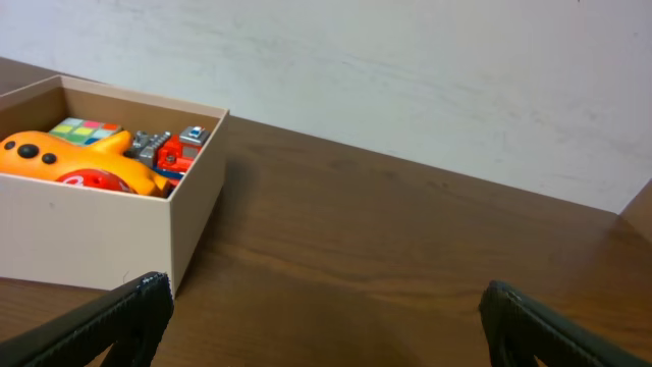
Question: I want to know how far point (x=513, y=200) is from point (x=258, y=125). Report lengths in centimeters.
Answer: 47.3

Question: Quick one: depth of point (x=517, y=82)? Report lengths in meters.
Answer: 0.528

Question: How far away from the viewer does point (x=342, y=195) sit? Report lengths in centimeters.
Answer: 46.4

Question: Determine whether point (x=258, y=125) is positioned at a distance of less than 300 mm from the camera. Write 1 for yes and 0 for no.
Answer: 0

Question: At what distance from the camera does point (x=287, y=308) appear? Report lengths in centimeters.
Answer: 28.8

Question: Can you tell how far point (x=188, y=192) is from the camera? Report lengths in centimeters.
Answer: 26.1

